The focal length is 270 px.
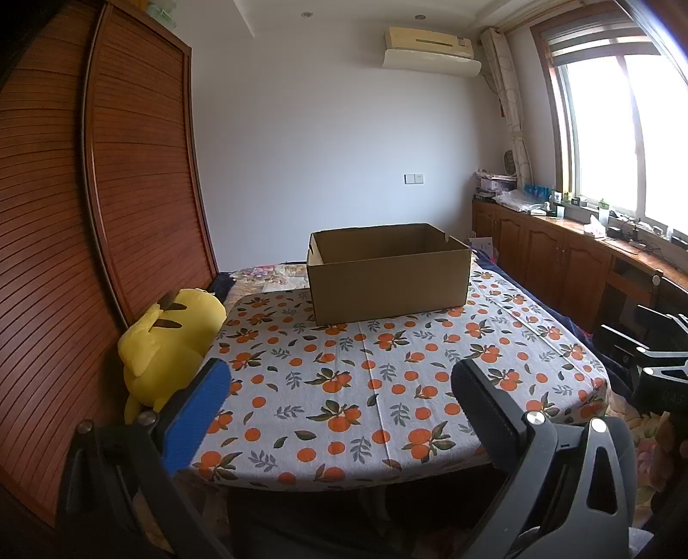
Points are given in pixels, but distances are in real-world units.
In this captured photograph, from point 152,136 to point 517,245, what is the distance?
2273 mm

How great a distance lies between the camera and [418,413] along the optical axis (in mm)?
289

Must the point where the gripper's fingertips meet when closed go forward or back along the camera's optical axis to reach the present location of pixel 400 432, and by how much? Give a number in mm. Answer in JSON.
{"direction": "forward", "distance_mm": 134}

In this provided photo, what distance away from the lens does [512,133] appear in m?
1.596

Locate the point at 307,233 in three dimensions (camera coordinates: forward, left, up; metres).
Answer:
(2.245, 0.298, 0.447)

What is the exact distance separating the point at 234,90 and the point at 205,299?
200.9 cm

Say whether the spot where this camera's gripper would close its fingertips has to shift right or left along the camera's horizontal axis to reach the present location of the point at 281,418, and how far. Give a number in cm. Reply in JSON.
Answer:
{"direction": "left", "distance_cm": 7.6}

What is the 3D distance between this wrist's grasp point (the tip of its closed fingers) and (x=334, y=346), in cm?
30.7

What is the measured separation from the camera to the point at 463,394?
0.311ft

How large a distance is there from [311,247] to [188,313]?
402mm

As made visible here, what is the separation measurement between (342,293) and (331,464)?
28.8 cm

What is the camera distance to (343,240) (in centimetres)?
65.6

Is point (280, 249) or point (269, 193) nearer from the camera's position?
point (269, 193)

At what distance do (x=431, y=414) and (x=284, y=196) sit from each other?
2.109m

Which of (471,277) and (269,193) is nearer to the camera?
(471,277)

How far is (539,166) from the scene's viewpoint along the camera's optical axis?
1.558 meters

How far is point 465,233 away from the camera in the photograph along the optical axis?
2326mm

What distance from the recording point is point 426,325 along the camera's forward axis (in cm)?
45.8

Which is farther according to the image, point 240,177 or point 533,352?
point 240,177

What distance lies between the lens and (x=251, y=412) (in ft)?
1.008

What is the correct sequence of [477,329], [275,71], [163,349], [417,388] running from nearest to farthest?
1. [417,388]
2. [477,329]
3. [163,349]
4. [275,71]

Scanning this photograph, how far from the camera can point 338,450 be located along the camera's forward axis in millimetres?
251

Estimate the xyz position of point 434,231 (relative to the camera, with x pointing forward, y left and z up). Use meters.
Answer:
(0.613, -0.226, 0.131)

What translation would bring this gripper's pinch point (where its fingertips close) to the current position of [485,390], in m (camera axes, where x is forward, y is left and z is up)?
(-0.050, -0.053, -0.004)

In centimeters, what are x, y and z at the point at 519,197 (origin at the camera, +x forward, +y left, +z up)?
(164.8, -139.5, 69.3)

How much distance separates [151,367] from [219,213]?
192.9 cm

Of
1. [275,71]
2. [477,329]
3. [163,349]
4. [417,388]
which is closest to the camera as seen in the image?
[417,388]
